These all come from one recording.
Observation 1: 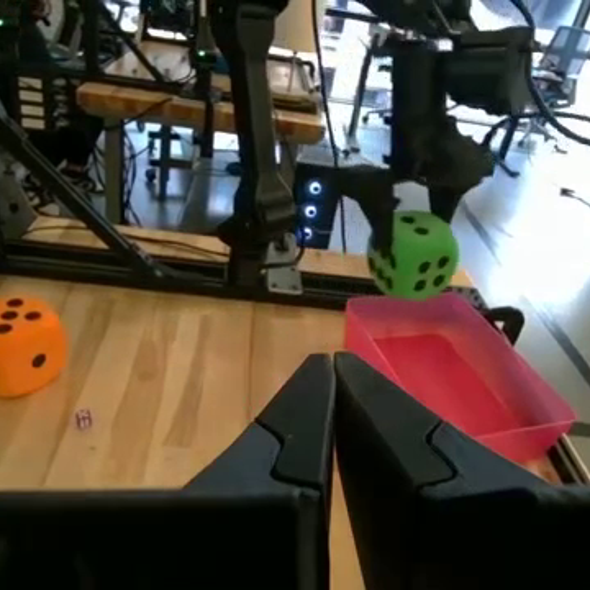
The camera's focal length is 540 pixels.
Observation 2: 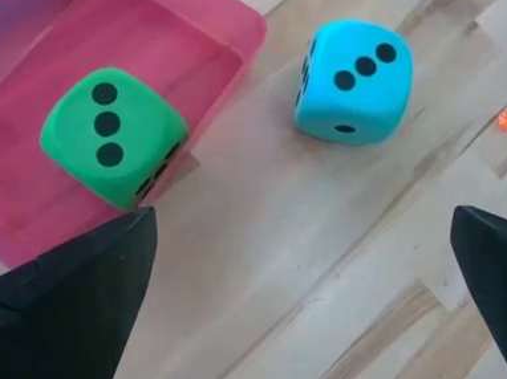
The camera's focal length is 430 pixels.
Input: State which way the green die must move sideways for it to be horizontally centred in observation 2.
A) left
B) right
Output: B) right
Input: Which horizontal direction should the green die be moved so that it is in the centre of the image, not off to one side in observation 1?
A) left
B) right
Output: A) left
